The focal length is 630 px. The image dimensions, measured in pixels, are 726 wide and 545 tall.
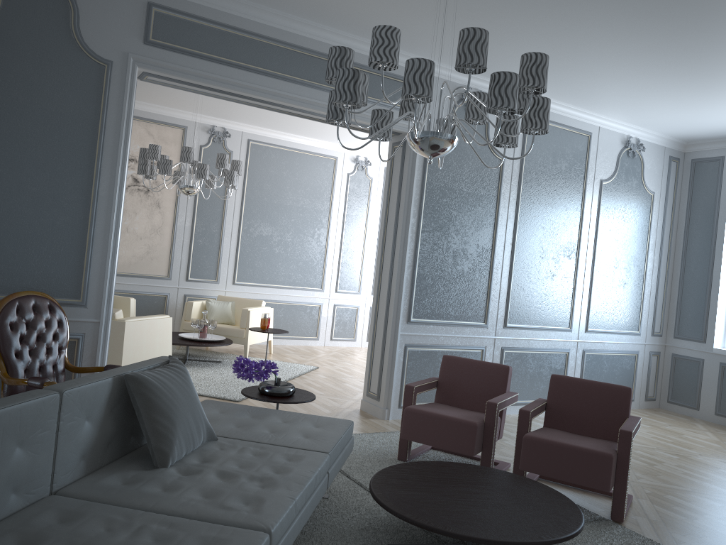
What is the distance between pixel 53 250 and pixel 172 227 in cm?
397

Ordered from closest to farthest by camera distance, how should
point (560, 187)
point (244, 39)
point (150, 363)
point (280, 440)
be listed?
1. point (150, 363)
2. point (280, 440)
3. point (244, 39)
4. point (560, 187)

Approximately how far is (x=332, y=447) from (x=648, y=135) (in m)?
5.01

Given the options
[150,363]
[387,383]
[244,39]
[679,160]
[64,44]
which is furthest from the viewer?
[679,160]

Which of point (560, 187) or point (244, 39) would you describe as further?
point (560, 187)

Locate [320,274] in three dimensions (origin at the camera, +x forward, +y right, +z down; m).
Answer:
(8.51, -0.58, 0.17)

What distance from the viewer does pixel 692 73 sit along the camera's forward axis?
14.6 feet

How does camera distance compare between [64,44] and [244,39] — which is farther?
[244,39]

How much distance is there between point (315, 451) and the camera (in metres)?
2.59

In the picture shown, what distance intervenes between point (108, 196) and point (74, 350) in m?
0.92

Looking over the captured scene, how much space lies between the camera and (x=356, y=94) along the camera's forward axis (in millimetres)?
2526

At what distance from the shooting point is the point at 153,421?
87.0 inches

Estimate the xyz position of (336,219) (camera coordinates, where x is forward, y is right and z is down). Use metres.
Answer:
(8.60, -0.36, -0.57)

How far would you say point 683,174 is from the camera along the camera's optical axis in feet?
21.4

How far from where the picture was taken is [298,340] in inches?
331

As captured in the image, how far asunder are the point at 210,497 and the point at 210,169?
6.15 meters

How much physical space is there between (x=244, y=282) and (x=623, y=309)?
4450 mm

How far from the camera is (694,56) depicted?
4.14 m

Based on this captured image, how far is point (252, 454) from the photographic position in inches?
97.4

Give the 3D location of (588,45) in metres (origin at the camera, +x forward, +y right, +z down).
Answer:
(4.15, 1.49, -1.42)

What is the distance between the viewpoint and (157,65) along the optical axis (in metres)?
3.82

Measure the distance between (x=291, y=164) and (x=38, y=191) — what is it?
4875mm

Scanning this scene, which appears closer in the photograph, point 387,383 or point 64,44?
point 64,44
